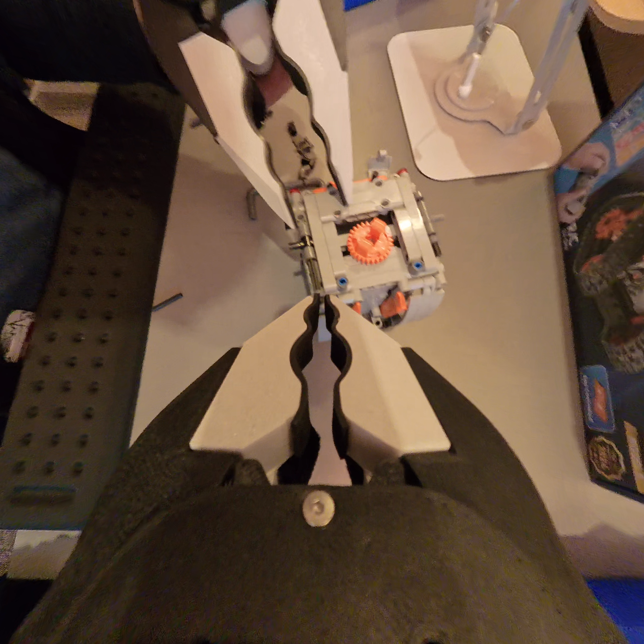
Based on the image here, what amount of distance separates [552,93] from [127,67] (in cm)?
46.6

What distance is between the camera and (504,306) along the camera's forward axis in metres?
0.270

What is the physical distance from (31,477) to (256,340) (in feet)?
0.889

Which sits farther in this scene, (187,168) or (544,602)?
(187,168)

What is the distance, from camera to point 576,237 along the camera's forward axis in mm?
265

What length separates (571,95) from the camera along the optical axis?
33.1 centimetres

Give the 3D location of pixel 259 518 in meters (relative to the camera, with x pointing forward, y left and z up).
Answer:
(0.048, 0.011, -0.035)

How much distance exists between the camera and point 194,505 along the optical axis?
0.050 m

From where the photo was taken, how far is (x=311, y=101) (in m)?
0.145

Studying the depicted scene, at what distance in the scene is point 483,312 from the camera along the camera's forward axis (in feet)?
0.884

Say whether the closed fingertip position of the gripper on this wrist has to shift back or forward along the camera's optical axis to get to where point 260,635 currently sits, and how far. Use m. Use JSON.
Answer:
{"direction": "back", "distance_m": 0.116}

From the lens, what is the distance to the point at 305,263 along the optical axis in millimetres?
178

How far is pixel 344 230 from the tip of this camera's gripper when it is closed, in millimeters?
60

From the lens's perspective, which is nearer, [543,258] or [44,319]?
[44,319]

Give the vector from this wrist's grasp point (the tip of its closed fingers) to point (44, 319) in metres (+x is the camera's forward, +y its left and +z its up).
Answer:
(0.096, 0.256, -0.012)

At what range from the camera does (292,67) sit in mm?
141

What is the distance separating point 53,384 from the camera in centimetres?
23.5

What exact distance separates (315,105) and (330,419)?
0.230 m

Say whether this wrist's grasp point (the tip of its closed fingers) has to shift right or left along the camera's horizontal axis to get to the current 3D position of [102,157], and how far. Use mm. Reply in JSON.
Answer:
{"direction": "left", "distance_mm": 237}

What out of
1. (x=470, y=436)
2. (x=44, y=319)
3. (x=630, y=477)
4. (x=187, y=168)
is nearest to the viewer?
(x=470, y=436)

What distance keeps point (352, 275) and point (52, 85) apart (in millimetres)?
2187

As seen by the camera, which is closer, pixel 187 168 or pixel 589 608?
pixel 589 608

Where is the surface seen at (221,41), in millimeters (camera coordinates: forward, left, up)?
(136, 50, 141)

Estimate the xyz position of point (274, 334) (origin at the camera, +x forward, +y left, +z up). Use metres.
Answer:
(0.100, 0.017, -0.005)

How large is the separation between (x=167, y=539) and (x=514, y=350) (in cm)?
30.1

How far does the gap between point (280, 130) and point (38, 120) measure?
0.232 meters

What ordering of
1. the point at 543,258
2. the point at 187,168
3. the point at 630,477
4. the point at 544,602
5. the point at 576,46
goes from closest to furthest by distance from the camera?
the point at 544,602, the point at 630,477, the point at 543,258, the point at 187,168, the point at 576,46
